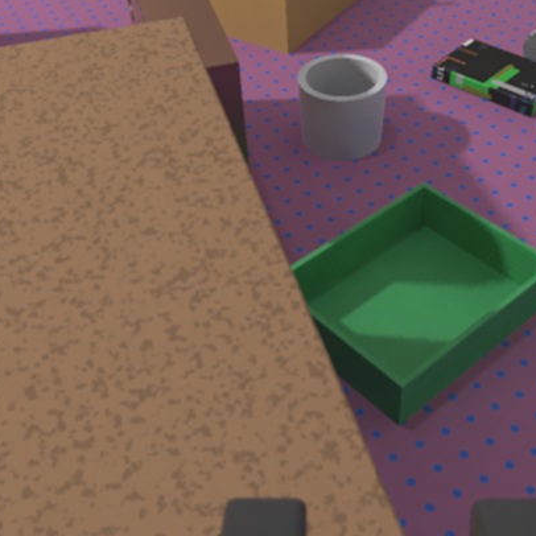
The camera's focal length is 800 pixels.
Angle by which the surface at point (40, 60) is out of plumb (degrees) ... 90°
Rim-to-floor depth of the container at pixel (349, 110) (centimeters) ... 3.7 cm
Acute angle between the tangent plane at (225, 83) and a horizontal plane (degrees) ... 90°
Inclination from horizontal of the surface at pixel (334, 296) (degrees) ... 0°
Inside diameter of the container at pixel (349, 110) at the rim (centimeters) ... 4.5 cm
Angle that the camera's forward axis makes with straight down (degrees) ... 46°
